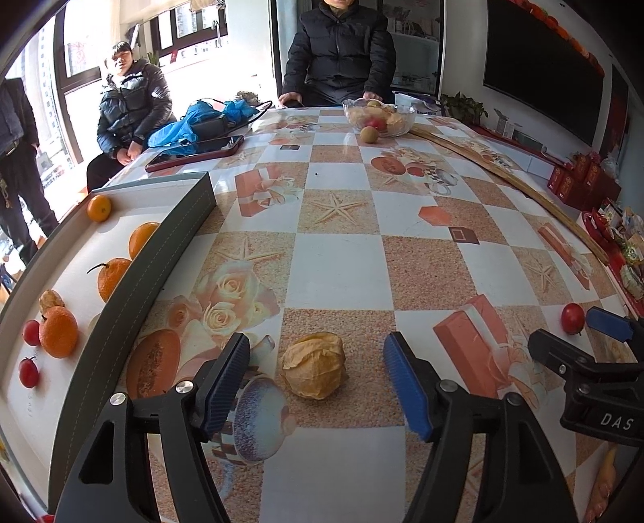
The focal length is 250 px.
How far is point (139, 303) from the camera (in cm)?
12.8
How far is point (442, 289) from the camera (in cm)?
14.5
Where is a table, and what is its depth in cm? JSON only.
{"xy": [337, 273], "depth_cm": 15.6}
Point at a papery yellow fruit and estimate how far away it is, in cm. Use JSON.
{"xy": [314, 371], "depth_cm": 9.8}
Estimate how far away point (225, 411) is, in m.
0.076
